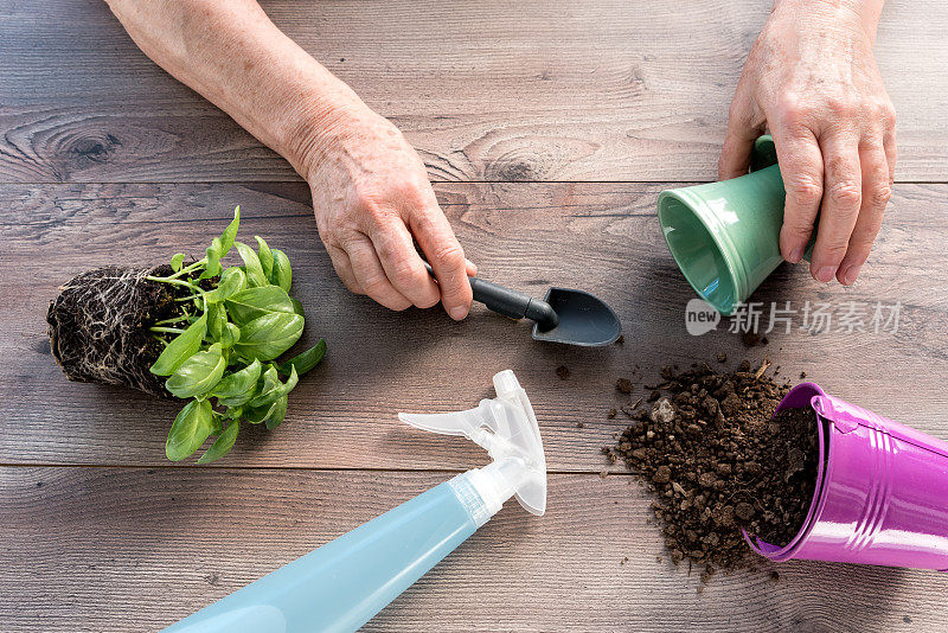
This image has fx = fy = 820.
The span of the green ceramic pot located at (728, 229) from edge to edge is 9 cm.
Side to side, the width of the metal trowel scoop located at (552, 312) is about 4 cm.
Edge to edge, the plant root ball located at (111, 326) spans 9 cm.
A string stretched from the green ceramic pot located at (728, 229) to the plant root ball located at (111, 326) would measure 41 cm.
